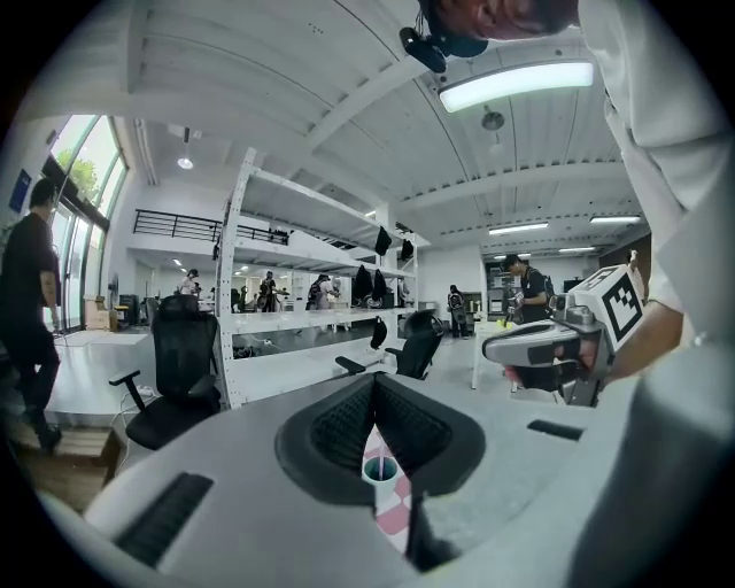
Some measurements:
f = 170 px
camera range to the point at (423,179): 222.7 centimeters.
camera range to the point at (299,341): 313.3 centimeters.
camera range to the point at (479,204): 276.2 centimeters.
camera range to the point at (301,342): 309.1 centimeters.
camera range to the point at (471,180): 209.3 centimeters.
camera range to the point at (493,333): 166.8 centimeters.
